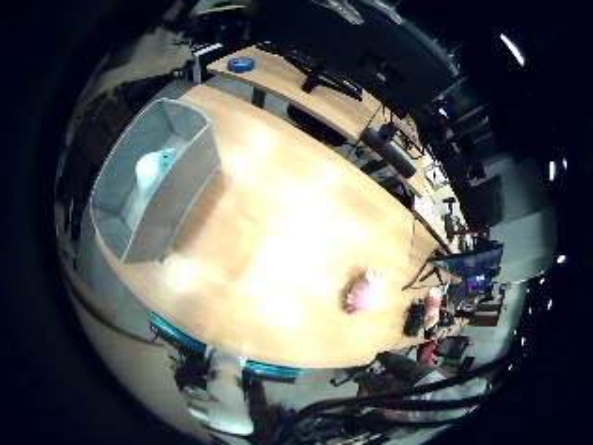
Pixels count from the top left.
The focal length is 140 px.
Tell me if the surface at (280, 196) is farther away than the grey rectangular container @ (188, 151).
yes
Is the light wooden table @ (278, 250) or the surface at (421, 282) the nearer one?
light wooden table @ (278, 250)
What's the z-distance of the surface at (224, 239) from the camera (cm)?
35.1
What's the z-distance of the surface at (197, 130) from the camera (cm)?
25.8
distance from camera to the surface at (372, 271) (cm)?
39.4
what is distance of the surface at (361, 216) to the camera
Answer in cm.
47.9
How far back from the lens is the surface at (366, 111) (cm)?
50.2
